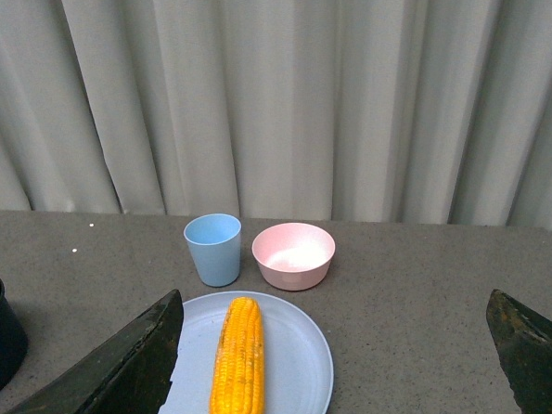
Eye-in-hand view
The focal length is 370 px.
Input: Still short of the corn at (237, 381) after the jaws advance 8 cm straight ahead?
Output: yes
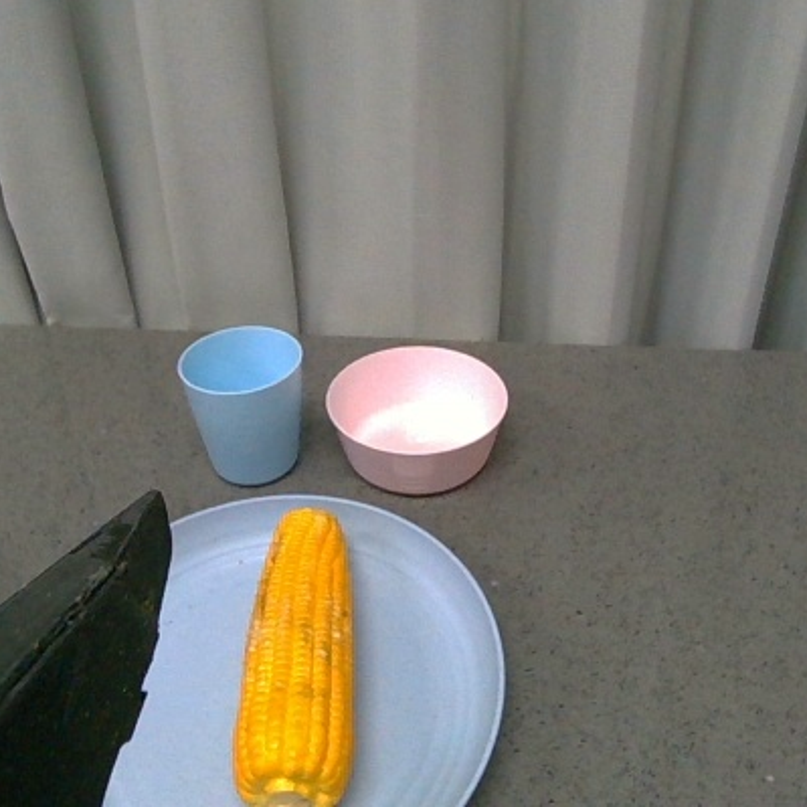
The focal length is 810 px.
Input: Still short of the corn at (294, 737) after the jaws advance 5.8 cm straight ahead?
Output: yes
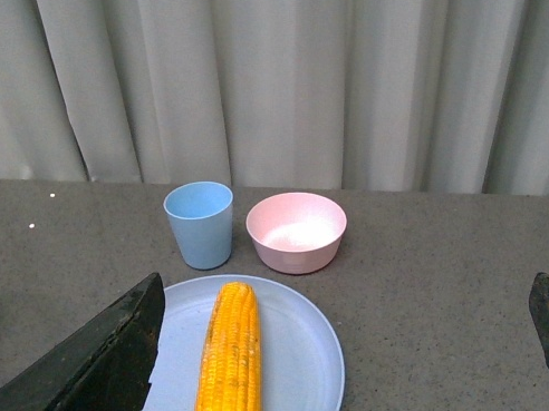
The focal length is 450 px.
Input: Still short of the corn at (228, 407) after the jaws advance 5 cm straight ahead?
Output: yes
